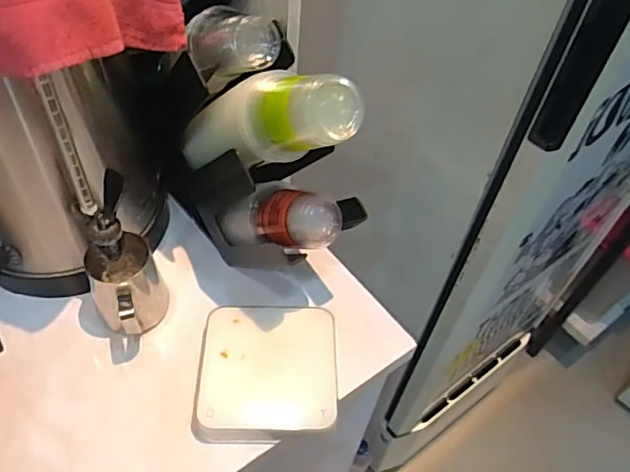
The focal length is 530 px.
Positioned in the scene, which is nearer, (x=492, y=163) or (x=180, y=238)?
(x=492, y=163)

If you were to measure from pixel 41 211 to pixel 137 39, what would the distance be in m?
0.256

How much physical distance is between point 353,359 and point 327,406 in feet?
0.363

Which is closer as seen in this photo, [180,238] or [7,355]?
[7,355]

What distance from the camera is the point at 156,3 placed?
20.25 inches

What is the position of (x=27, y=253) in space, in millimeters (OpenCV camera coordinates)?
(-365, 23, 669)

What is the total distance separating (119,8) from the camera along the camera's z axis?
0.494m

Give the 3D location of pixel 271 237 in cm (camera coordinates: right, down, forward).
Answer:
(-5.3, 0.1, 63.9)

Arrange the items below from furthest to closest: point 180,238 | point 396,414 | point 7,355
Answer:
point 396,414 → point 180,238 → point 7,355

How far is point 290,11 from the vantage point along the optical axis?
23.33 inches

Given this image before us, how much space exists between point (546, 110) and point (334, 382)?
1.238ft

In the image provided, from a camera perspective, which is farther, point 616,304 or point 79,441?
point 616,304

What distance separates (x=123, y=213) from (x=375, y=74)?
0.409m

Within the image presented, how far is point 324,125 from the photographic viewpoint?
0.474m

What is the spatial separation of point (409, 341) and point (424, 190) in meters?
0.228

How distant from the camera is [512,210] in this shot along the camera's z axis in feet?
2.161

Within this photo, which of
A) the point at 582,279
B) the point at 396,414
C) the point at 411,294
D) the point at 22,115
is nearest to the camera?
the point at 22,115

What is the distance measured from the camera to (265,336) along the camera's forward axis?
2.127 feet

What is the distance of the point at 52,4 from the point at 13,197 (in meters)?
0.298

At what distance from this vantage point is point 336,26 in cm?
80.7

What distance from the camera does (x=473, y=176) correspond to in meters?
0.696

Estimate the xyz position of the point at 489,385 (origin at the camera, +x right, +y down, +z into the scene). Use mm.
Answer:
(562, 483, 1717)

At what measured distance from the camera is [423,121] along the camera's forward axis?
2.445 feet
